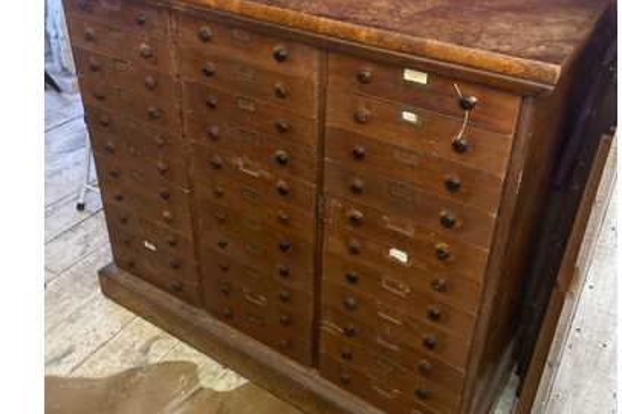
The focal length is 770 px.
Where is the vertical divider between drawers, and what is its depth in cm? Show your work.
Pixel: (321, 193)
Edges: (315, 367), (324, 49)
Size in the image = sqrt((324 - 315)^2 + (367 - 49)^2) = 318 px
True size ≈ 74.2 cm
Distance from the camera = focal length * true size / size in the image = 770 * 74.2 / 318 = 179.7 cm
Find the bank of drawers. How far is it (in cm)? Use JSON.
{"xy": [408, 231], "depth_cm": 158.6}
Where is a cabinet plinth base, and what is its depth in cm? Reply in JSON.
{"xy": [278, 376], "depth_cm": 201.9}
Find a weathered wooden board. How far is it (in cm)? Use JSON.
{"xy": [578, 381], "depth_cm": 160.0}
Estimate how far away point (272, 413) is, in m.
2.018
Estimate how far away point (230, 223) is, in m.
1.922
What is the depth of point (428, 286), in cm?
162.1
